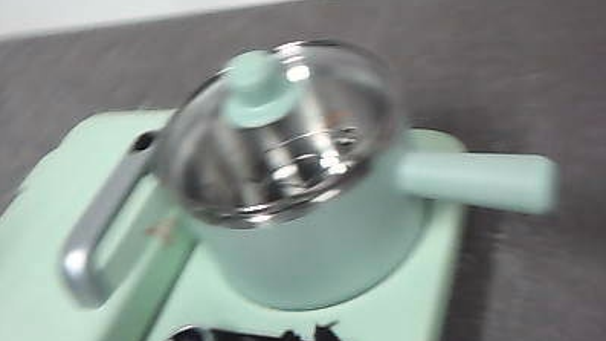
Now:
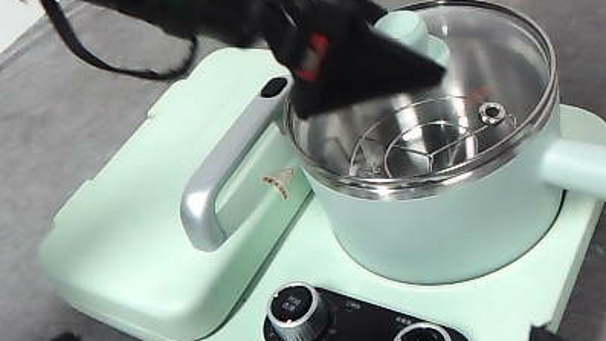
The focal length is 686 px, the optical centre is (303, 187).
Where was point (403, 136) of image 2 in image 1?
[279, 173]
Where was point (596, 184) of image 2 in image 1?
[449, 188]
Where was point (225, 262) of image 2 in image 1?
[113, 317]
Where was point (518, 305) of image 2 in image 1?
[401, 314]
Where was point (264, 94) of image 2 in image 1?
[136, 148]
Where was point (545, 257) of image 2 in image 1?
[420, 265]
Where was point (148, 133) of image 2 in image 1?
[24, 205]
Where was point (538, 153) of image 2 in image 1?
[393, 166]
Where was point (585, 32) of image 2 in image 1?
[433, 67]
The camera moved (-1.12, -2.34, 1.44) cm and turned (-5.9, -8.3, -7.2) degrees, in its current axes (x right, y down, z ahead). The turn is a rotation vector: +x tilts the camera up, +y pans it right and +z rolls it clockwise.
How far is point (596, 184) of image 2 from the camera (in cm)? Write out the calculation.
Same point in image 1: (449, 188)
Lens distortion: small
Corrected for the turn = (449, 188) rotated by (5.9, 8.3, 7.2) degrees = (561, 141)
Shift in y = 141 − 184 = -43 px
Pixels from centre = 141 − 187 = -46 px
Depth = (focal length × move down − pixels from centre × move ahead) / shift = (686 × (-2.34) − (-46) × 1.44) / (-43) = (-1605.24 − (-66.24)) / (-43) = -1539 / (-43) = 35.8 cm
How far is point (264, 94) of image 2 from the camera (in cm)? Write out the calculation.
Same point in image 1: (136, 148)
Lens distortion: small
Corrected for the turn = (136, 148) rotated by (5.9, 8.3, 7.2) degrees = (247, 64)
Shift in y = 64 − 94 = -30 px
Pixels from centre = 64 − 187 = -123 px
Depth = (focal length × move down − pixels from centre × move ahead) / shift = (686 × (-2.34) − (-123) × 1.44) / (-30) = (-1605.24 − (-177.12)) / (-30) = -1428.12 / (-30) = 47.6 cm
